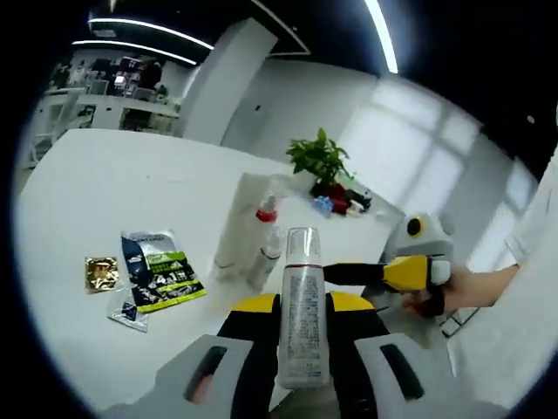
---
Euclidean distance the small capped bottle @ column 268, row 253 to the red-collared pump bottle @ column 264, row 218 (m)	0.054
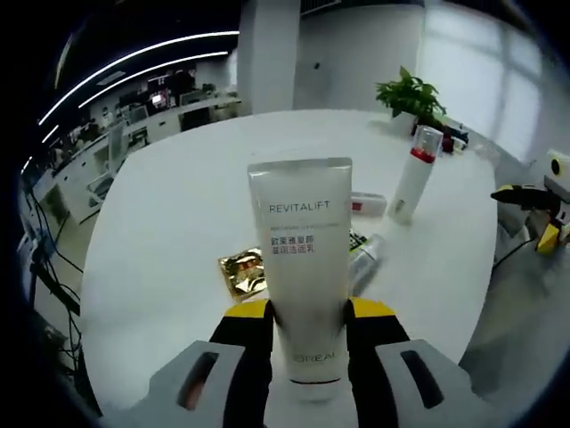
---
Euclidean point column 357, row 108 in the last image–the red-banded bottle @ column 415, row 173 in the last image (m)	2.622
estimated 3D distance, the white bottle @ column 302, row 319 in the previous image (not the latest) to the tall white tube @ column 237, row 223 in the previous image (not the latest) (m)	0.179
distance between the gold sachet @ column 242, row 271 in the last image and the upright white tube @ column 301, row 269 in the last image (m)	0.149
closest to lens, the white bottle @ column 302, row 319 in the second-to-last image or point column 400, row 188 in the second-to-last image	white bottle @ column 302, row 319 in the second-to-last image
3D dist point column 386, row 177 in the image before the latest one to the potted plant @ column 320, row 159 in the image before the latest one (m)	1.423
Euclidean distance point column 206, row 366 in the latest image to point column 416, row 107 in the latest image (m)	1.001
